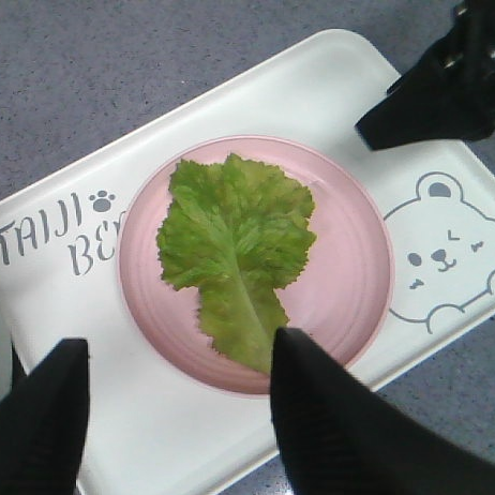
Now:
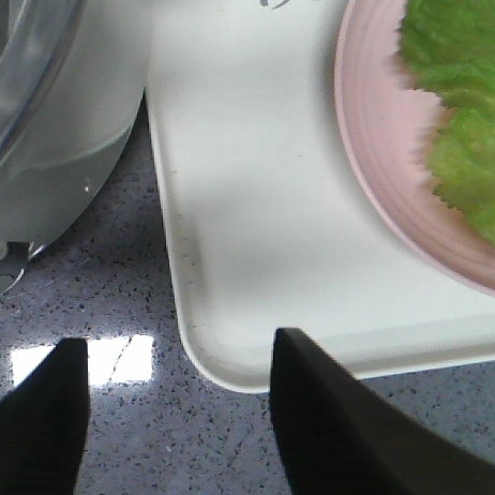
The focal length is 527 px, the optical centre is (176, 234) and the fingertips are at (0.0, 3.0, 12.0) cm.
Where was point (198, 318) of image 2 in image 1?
out of view
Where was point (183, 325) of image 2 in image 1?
out of view
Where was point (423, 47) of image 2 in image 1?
[175, 263]
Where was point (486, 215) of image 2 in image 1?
[237, 350]
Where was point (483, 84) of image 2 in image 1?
[210, 273]
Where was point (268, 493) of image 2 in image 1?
out of view
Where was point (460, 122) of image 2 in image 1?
[207, 300]
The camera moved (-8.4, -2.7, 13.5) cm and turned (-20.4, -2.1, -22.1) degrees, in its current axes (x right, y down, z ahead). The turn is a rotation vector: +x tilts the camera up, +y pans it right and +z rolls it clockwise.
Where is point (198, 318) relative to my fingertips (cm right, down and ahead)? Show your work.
In image 1: out of view, so can't triangulate
Estimated depth ≈ 25.2 cm
Right of the camera = (x - centre x) * depth / focal length = (198 - 176) * 25.2 / 527 = 1.1 cm
Down from the camera = (y - centre y) * depth / focal length = (318 - 234) * 25.2 / 527 = 4.0 cm
From the fingertips = (right, down, depth) - fingertips = (1.1, 4.0, 25.2) - (0.0, 3.0, 12.0) = (1.1, 1.0, 13.2) cm
Would the fingertips close on that exact spot? no
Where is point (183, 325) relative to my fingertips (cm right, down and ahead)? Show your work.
In image 1: out of view, so can't triangulate
Estimated depth ≈ 24.7 cm
Right of the camera = (x - centre x) * depth / focal length = (183 - 176) * 24.7 / 527 = 0.3 cm
Down from the camera = (y - centre y) * depth / focal length = (325 - 234) * 24.7 / 527 = 4.3 cm
From the fingertips = (right, down, depth) - fingertips = (0.3, 4.3, 24.7) - (0.0, 3.0, 12.0) = (0.3, 1.3, 12.7) cm
Would the fingertips close on that exact spot? no
